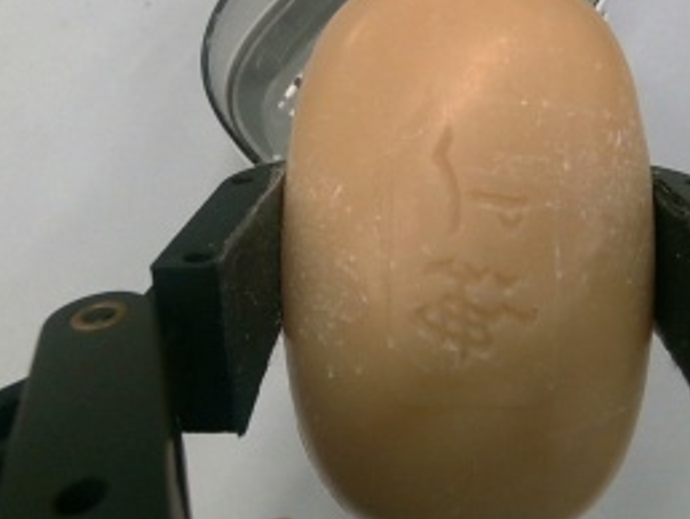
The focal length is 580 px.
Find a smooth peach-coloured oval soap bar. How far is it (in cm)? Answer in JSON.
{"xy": [469, 218], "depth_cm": 7.8}
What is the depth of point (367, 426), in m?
0.080
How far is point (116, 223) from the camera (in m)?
0.207
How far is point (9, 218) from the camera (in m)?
0.208
